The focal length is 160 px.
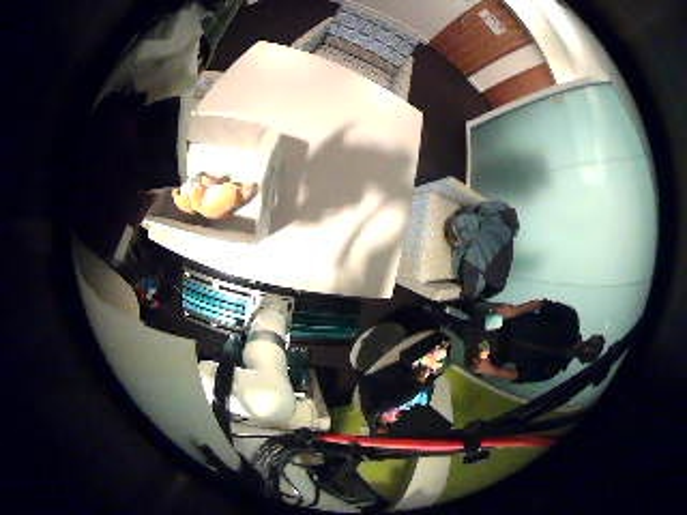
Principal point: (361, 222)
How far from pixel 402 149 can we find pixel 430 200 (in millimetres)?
592

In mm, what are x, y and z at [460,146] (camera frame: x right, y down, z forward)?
(1490, -1109, 2129)

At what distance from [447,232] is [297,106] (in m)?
1.135

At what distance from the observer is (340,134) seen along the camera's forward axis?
47.6 cm

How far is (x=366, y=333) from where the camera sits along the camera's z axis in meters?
1.274

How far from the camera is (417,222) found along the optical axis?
114.0 centimetres

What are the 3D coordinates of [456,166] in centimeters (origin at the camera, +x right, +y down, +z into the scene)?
(130.1, -74.0, 202.2)

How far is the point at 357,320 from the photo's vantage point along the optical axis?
51.0 cm

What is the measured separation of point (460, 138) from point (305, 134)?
2.646 m

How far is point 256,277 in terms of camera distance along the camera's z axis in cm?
35.5

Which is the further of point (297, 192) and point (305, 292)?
point (305, 292)

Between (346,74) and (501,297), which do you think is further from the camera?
(501,297)

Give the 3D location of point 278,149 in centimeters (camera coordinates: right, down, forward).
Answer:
(-17.4, -14.0, 28.4)

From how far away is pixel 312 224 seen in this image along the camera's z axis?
429 millimetres

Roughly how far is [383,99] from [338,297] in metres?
0.765

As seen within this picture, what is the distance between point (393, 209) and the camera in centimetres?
54.5

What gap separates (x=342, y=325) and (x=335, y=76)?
910mm

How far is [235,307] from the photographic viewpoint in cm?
35.0

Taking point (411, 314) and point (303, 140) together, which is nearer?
point (303, 140)

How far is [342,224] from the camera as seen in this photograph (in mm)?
466

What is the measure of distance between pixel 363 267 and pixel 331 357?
51.21 inches

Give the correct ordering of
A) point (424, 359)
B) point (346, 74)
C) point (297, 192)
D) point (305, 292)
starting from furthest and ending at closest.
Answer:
point (424, 359) > point (346, 74) > point (305, 292) > point (297, 192)

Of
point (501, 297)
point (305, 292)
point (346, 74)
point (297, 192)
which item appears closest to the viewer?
point (297, 192)
